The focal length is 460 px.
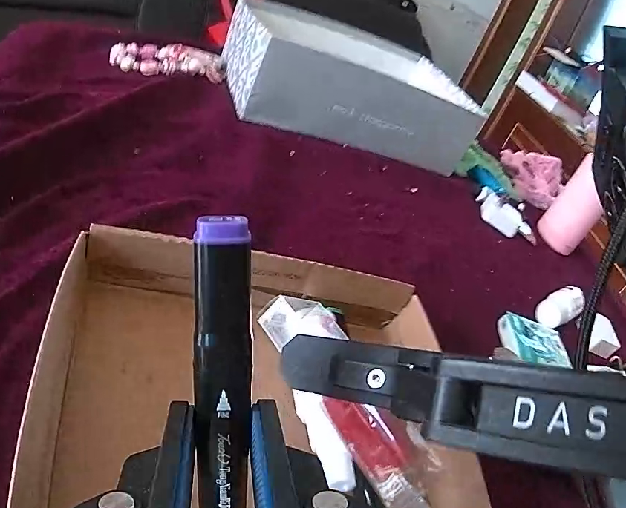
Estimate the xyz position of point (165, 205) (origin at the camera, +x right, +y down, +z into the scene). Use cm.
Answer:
(-9.7, -3.4, 29.1)

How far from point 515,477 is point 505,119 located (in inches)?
58.35

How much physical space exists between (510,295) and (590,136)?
3.643 ft

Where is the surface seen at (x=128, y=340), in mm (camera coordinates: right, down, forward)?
(-89, 42, 205)

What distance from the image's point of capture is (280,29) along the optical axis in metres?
0.528

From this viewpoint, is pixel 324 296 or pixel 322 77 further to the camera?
pixel 322 77

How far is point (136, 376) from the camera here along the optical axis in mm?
193

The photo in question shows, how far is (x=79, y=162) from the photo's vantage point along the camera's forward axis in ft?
0.939

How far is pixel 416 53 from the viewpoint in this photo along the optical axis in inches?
60.08

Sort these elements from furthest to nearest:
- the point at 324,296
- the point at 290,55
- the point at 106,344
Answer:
the point at 290,55 > the point at 324,296 > the point at 106,344

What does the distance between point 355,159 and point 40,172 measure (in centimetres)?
31.0

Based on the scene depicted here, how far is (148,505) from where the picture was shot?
6.9cm

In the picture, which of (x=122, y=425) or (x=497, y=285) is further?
(x=497, y=285)

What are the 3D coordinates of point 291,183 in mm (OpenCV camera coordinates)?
(-17, -59, 379)

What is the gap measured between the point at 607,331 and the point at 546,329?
5.68 inches

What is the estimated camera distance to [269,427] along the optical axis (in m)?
0.098

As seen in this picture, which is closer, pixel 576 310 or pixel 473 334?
pixel 473 334

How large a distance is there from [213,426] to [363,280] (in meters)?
0.177

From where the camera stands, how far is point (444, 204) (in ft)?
1.625

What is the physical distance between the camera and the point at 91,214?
258mm

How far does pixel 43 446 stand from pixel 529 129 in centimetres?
154.6

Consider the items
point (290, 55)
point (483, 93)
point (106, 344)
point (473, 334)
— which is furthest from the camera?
point (483, 93)

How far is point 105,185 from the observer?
0.282m
